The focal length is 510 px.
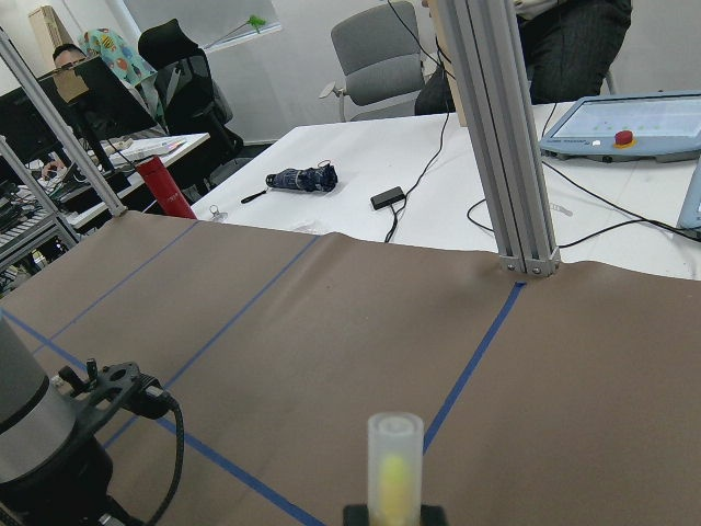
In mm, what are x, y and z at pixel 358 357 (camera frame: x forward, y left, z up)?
(624, -10, -119)

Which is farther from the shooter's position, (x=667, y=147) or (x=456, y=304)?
(x=667, y=147)

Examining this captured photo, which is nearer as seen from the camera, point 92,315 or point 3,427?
point 3,427

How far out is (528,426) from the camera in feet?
1.54

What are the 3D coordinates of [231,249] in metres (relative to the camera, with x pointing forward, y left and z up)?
(0.996, 0.235, 0.023)

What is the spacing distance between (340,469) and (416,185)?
0.77 m

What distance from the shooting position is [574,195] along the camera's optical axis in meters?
0.90

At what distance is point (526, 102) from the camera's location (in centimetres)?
50.5

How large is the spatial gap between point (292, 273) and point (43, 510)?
0.51 metres

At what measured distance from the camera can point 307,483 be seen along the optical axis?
509 mm

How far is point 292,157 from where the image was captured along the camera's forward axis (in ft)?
5.23

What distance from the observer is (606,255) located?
75.7cm

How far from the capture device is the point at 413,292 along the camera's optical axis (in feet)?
2.25

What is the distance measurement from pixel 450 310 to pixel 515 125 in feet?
0.78

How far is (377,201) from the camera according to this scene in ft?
3.73

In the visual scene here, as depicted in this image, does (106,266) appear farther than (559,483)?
Yes

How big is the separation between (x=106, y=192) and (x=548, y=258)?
46.96 inches

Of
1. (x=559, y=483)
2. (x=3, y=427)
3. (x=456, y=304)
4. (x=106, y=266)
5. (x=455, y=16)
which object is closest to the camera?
(x=3, y=427)

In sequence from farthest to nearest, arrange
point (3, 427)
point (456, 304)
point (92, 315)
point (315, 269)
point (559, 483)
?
point (92, 315)
point (315, 269)
point (456, 304)
point (559, 483)
point (3, 427)

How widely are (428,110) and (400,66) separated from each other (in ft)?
3.64

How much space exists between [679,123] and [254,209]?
0.98m

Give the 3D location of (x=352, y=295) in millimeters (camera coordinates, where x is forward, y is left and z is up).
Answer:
(730, -2, -49)

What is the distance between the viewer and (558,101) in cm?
124.2
